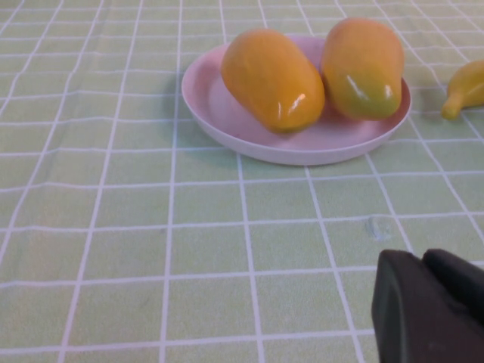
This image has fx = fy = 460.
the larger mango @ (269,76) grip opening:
6.3 cm
